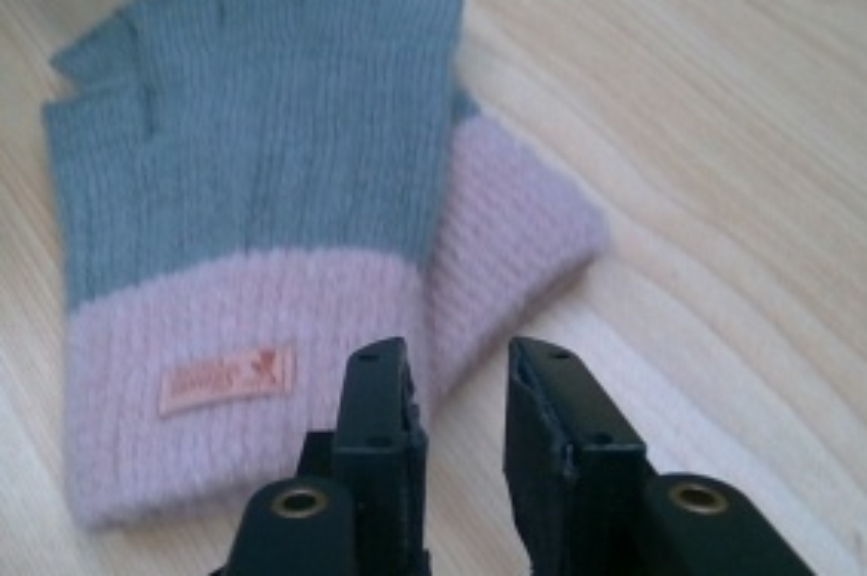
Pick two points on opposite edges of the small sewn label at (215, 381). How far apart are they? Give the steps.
Actual span: about 3.0 cm
Endpoints: (159, 392), (292, 367)
Apparent span = sqrt((292 - 159)^2 + (392 - 367)^2) = 135 px
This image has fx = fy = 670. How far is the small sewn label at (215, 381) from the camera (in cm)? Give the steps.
Depth = focal length * actual span / apparent span = 670 * 3.0 / 135 = 14.9 cm
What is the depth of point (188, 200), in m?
0.168
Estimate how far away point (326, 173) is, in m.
0.168
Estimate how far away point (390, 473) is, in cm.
7.3
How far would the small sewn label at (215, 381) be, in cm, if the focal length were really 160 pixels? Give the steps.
Depth = focal length * actual span / apparent span = 160 * 3.0 / 135 = 3.6 cm
